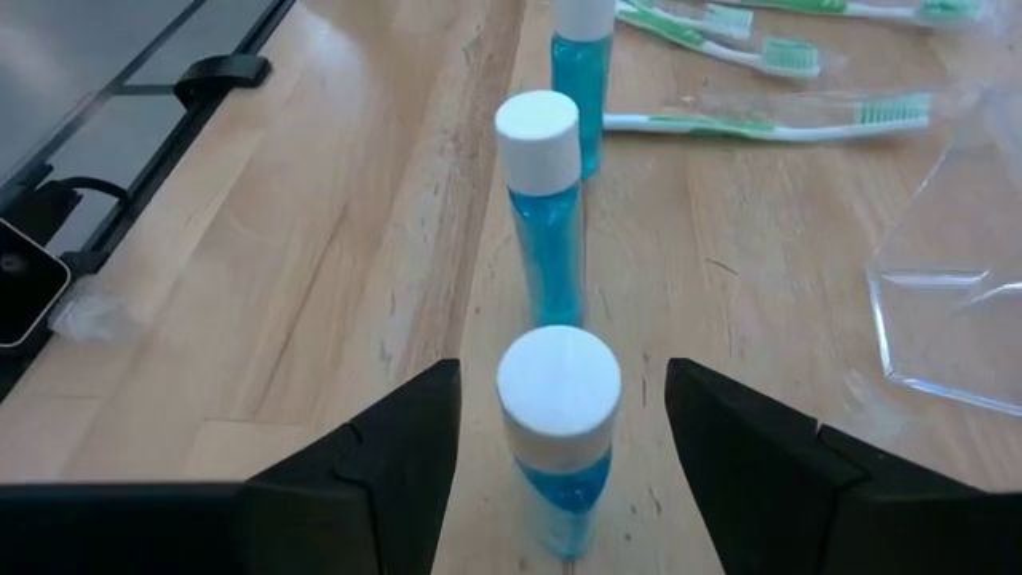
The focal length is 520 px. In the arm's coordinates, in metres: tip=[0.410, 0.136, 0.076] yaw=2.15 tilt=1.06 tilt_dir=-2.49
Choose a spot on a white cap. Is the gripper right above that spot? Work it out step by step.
White cap: at (559, 372)
Where the gripper would land: (564, 376)
Error right in the picture ~ 0.000 m
Error up in the picture ~ -0.009 m
Picture right, in the arm's axes = (cos(yaw), sin(yaw)) = (cos(2.15), sin(2.15)) = (-0.547, 0.837)
Picture up, in the arm's axes = (-sin(yaw), cos(yaw)) = (-0.837, -0.547)
Move = error right * picture right + error up * picture up = 0.000 * (-0.547, 0.837) + (-0.009) * (-0.837, -0.547) = (0.008, 0.005) m
Goal = tip + move = (0.410, 0.136) + (0.008, 0.005) = (0.418, 0.141) m
Distance to move = sqrt(0.008**2 + 0.005**2) = 0.009 m
Lined up (within 0.02 m)? 0.009 < 0.02, so yes
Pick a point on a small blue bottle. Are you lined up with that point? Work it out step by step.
Small blue bottle: at (537, 117)
Where the gripper would land: (564, 376)
Error right in the picture ~ -0.001 m
Error up in the picture ~ 0.065 m
Picture right, in the arm's axes = (cos(yaw), sin(yaw)) = (cos(2.15), sin(2.15)) = (-0.547, 0.837)
Picture up, in the arm's axes = (-sin(yaw), cos(yaw)) = (-0.837, -0.547)
Move = error right * picture right + error up * picture up = -0.001 * (-0.547, 0.837) + 0.065 * (-0.837, -0.547) = (-0.054, -0.036) m
Goal = tip + move = (0.410, 0.136) + (-0.054, -0.036) = (0.356, 0.100) m
Distance to move = sqrt((-0.054)**2 + (-0.036)**2) = 0.065 m
Lined up (within 0.02 m)? 0.065 >= 0.02, so no
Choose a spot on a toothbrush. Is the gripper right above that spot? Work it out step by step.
Toothbrush: at (896, 114)
Where the gripper would land: (564, 376)
Error right in the picture ~ 0.161 m
Error up in the picture ~ 0.158 m
Picture right, in the arm's axes = (cos(yaw), sin(yaw)) = (cos(2.15), sin(2.15)) = (-0.547, 0.837)
Picture up, in the arm's axes = (-sin(yaw), cos(yaw)) = (-0.837, -0.547)
Move = error right * picture right + error up * picture up = 0.161 * (-0.547, 0.837) + 0.158 * (-0.837, -0.547) = (-0.220, 0.048) m
Goal = tip + move = (0.410, 0.136) + (-0.220, 0.048) = (0.190, 0.184) m
Distance to move = sqrt((-0.220)**2 + 0.048**2) = 0.225 m
Lined up (within 0.02 m)? 0.225 >= 0.02, so no
